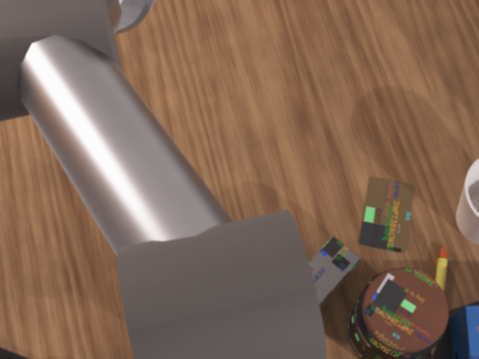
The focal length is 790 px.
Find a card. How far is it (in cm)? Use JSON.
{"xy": [387, 215], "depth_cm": 91.5}
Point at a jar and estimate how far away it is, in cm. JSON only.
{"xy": [398, 315], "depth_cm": 75.1}
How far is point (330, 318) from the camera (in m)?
0.87
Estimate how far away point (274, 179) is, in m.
0.93
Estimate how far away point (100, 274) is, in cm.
89.7
